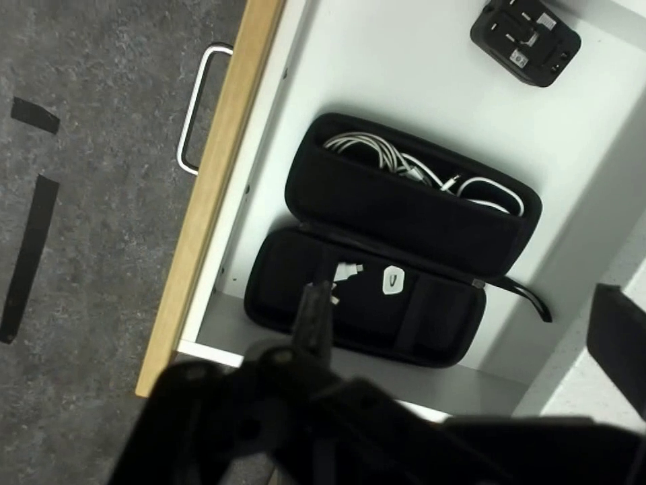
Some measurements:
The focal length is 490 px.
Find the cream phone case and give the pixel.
I can't find the cream phone case in this picture.
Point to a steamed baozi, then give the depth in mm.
The camera can't see the steamed baozi from here.
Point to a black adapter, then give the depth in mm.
523,40, 395 mm
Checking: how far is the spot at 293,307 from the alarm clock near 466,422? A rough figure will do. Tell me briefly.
I can't spot any alarm clock.
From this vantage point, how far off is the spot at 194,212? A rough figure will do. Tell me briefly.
360 mm from the camera.
